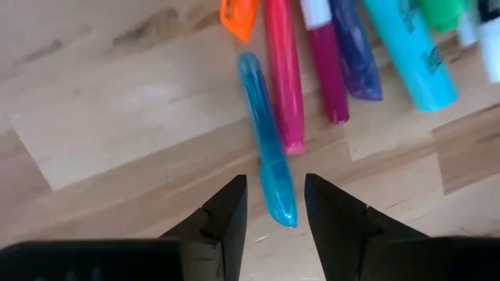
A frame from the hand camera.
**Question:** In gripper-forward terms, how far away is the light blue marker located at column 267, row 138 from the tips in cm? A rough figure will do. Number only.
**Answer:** 2

